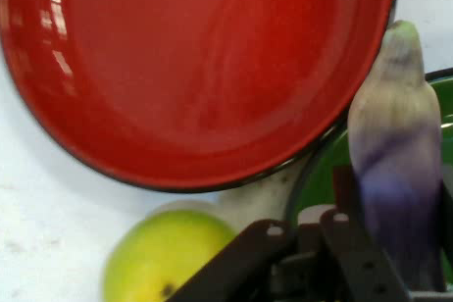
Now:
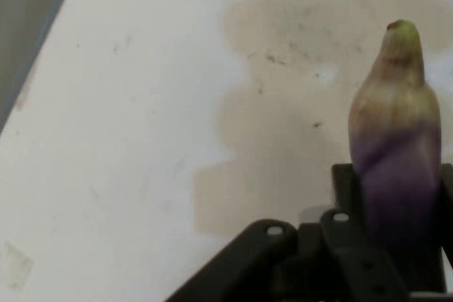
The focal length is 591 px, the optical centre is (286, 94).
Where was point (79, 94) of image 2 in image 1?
out of view
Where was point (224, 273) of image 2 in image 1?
on the gripper
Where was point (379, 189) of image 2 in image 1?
moved
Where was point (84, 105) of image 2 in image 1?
out of view
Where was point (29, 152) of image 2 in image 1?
out of view
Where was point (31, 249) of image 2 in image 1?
out of view
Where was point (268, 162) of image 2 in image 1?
out of view
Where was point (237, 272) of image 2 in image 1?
on the gripper
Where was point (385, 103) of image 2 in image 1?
moved
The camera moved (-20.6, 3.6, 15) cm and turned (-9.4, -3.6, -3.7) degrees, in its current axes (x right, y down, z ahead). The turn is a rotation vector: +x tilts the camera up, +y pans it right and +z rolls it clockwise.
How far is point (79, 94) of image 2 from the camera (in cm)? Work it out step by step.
Match in image 1: out of view, so can't triangulate
Depth by eye ~ 29.1 cm
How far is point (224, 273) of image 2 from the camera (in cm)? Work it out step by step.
Match in image 1: it moves with the camera, so can't triangulate
Depth by eye ~ 11.7 cm
